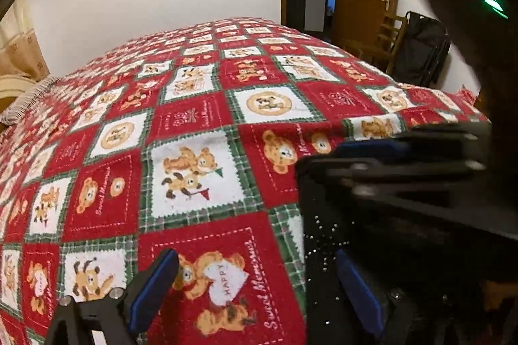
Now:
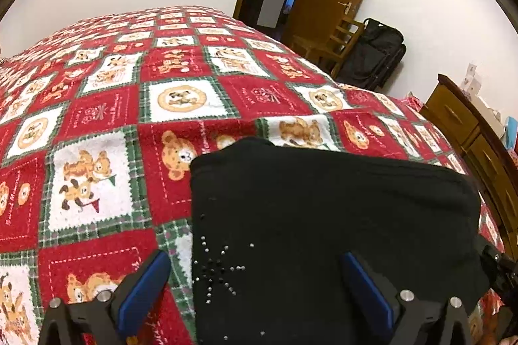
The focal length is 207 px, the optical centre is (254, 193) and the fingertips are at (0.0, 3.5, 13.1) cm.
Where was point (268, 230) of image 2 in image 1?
[370, 210]
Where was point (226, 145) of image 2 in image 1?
[320, 143]
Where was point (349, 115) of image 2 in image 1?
[414, 112]
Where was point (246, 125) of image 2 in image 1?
[336, 125]
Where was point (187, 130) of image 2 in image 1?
[285, 130]
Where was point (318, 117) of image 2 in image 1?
[390, 116]
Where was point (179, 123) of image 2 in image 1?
[275, 124]
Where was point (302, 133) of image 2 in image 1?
[379, 131]
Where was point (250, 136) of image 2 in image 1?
[340, 135]
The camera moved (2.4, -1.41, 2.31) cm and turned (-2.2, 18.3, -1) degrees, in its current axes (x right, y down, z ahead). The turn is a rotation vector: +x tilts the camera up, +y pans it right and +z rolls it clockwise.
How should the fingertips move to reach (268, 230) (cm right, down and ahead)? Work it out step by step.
In image 1: (370, 210)
Lens distortion: large, but it has little effect on this depth
With the camera's turn undone = (370, 210) rotated by (2.2, -18.3, 1) degrees = (294, 202)
Shift in y = 202 - 230 = -28 px
Pixels from centre = 202 - 193 = 9 px
Depth = (focal length × move down - pixels from centre × move ahead) / shift = (207 × (-1.41) - 9 × 2.31) / (-28) = (-291.87 - 20.79) / (-28) = -312.66 / (-28) = 11.2 cm
Right of the camera = (x - centre x) × depth / focal length = (268 - 254) × 11.2 / 207 = 0.8 cm
Down from the camera = (y - centre y) × depth / focal length = (230 - 193) × 11.2 / 207 = 2.0 cm
Offset = (right, down, depth) - fingertips = (0.8, 2.0, 11.2) - (0.0, 3.5, 13.1) = (0.8, -1.5, -1.9) cm
Between the fingers? no
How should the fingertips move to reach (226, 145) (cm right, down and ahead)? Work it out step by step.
In image 1: (320, 143)
Lens distortion: too large to triangulate
Depth by eye ≈ 15.8 cm
Right of the camera = (x - centre x) × depth / focal length = (226 - 254) × 15.8 / 207 = -2.1 cm
Down from the camera = (y - centre y) × depth / focal length = (145 - 193) × 15.8 / 207 = -3.7 cm
Offset = (right, down, depth) - fingertips = (-2.1, -3.7, 15.8) - (0.0, 3.5, 13.1) = (-2.1, -7.2, 2.7) cm
Between the fingers? no
